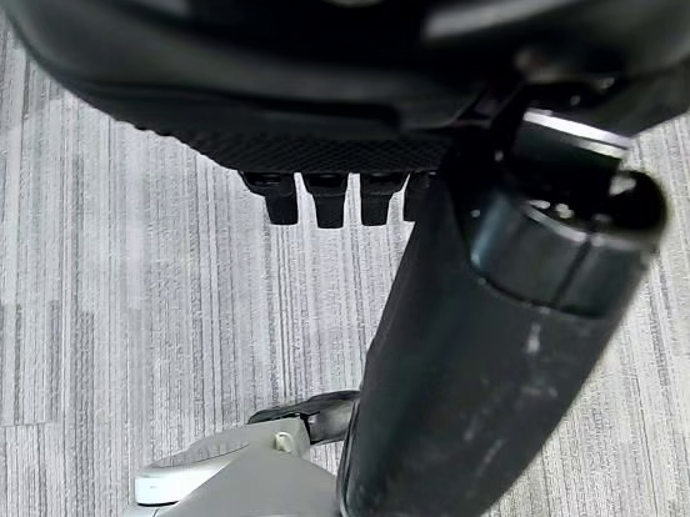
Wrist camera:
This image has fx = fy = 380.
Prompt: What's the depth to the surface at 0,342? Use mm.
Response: approximately 583 millimetres

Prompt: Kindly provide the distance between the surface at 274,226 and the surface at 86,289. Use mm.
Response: approximately 303 millimetres

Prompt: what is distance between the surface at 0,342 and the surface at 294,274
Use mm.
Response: approximately 451 millimetres

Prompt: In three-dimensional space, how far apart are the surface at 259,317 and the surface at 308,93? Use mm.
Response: approximately 575 millimetres

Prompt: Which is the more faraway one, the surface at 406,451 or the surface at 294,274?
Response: the surface at 294,274

